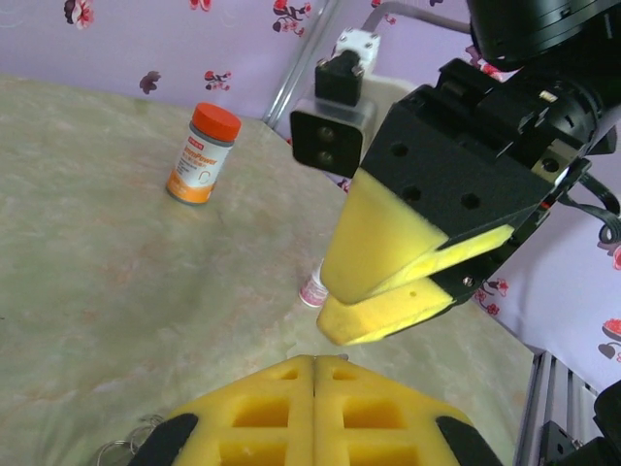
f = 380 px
Prompt: Compute the depth of the pill bottle at (201, 154) in camera coordinates. Give it in cm. Just the number.
Response: 41.4

Prompt: Need depth of the surface at (219, 112) from the camera. Give it in cm. Just the number.
Response: 42.3

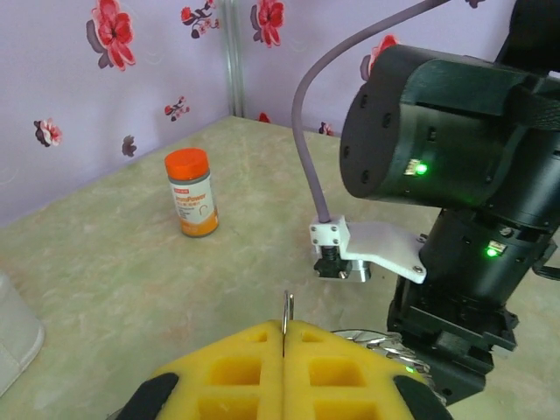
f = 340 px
Prompt: Compute the depth of the surface at (107, 23) in camera coordinates. Give it in cm. Just the number.
Response: 56.9

Prompt: Need depth of the surface at (171, 281) from the camera. Give it in cm. Just the number.
Response: 39.7

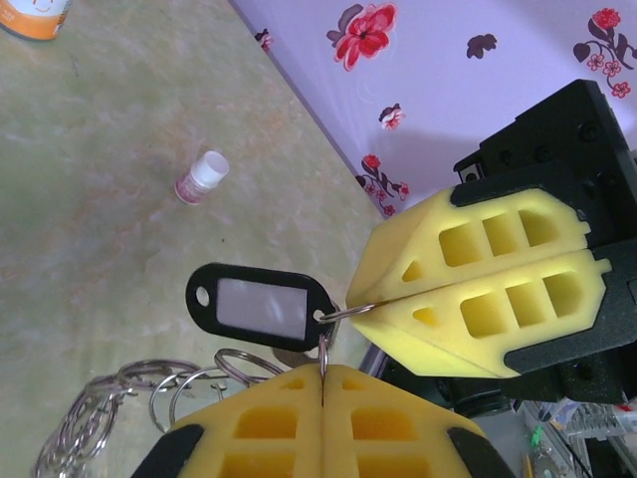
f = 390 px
Prompt: Compute the depth of the surface at (32, 119) in camera coordinates. Give it in cm. Just the number.
Response: 29.3

Prompt: Need depth of the tiny white-capped vial at (201, 176) from the camera. Give it in cm. Just the number.
Response: 34.3

